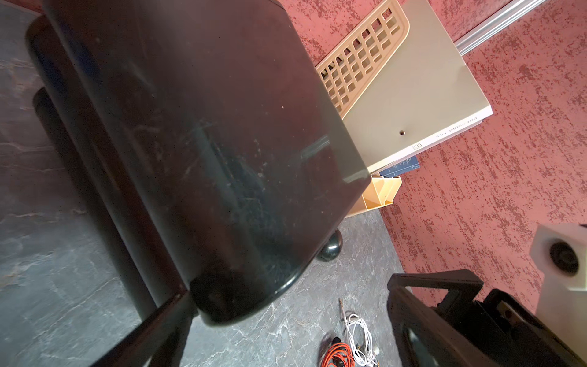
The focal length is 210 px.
**If I'm looking through this camera, how far away is the point at column 292, row 161? Round it. Spell it out.**
thirteen centimetres

**Tell me how far it is between the point at column 283, row 230 and the point at column 292, row 161. Round it. Spell it out.**
four centimetres

**Between the point at column 405, row 46 and the point at column 283, row 230, what's closest to the camera?**
the point at column 283, row 230

**How far does the camera sit from the point at column 482, row 209? Round it. Spell it out.**
fifty-seven centimetres

**How much farther away does the point at column 351, row 166 sit than the point at column 97, row 61? Round it. Spell it out.**
nine centimetres

